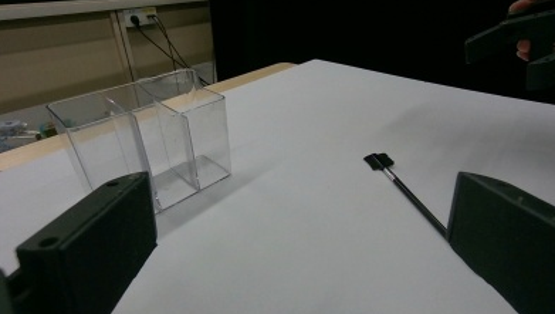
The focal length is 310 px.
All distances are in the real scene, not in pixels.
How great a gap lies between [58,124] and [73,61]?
156.1 cm

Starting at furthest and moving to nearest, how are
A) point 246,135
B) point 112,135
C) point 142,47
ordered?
point 142,47 → point 246,135 → point 112,135

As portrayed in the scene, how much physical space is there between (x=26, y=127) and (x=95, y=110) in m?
2.227

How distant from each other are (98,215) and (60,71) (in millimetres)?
1761

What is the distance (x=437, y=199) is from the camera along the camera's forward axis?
0.964ft

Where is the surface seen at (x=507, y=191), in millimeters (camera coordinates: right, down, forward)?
(59, 9, 79)

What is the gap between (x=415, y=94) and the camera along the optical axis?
0.522 metres

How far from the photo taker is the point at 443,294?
209mm

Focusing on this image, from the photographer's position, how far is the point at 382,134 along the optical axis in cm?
40.5

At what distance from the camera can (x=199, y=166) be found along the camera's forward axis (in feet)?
0.959

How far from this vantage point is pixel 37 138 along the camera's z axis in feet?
5.934

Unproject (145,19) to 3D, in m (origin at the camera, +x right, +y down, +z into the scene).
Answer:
(-0.678, -0.707, 1.579)

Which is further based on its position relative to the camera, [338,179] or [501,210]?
[338,179]

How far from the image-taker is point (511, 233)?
7.5cm

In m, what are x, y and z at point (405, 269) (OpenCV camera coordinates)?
(0.095, 0.084, 0.228)

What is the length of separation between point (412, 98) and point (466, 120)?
0.095m

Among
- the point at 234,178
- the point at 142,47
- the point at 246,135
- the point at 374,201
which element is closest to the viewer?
the point at 374,201

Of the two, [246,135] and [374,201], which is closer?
[374,201]

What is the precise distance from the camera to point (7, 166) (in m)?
0.378

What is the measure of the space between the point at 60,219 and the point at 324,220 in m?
0.230

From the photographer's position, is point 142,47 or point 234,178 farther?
point 142,47

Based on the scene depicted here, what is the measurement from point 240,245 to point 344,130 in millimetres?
233

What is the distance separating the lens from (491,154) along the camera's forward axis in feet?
1.187
